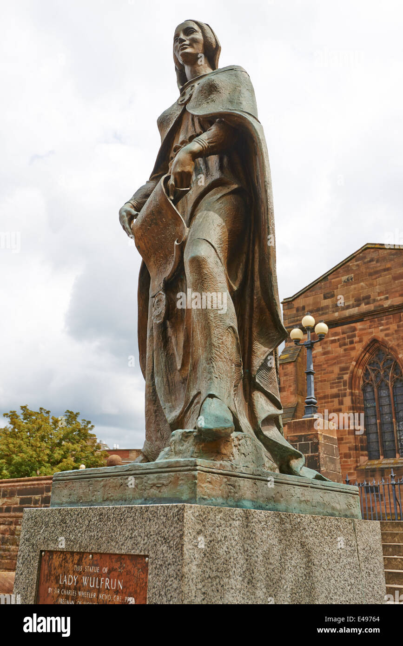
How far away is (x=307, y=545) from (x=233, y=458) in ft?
1.89

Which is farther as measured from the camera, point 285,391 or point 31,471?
point 31,471

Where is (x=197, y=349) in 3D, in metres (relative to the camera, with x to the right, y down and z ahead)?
(-0.02, 0.14, 2.89)

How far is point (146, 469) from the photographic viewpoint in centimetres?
252

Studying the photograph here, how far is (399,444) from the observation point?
774 inches

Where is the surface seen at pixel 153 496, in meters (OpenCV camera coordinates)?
(-0.21, 0.74, 2.45)

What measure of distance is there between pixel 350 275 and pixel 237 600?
22013 millimetres

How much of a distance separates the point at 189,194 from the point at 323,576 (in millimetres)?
2215

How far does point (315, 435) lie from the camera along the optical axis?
14148 millimetres

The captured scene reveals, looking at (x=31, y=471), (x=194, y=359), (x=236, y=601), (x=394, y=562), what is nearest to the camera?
(x=236, y=601)

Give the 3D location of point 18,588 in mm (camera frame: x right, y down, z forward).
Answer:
(-904, 1311, 2807)

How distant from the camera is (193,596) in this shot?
210cm

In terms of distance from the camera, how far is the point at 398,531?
11.4 metres

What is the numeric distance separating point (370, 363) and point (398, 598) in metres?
14.2

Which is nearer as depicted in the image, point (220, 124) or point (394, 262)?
point (220, 124)

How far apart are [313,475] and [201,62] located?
8.99ft

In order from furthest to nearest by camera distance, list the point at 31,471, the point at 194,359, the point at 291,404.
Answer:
the point at 31,471 → the point at 291,404 → the point at 194,359

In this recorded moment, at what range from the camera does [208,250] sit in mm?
2990

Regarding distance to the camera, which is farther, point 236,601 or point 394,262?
point 394,262

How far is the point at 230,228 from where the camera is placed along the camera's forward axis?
3.21 m

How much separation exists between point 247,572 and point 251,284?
1.57m

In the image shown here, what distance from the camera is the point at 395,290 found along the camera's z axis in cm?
2158

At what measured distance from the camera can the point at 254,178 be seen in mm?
3285
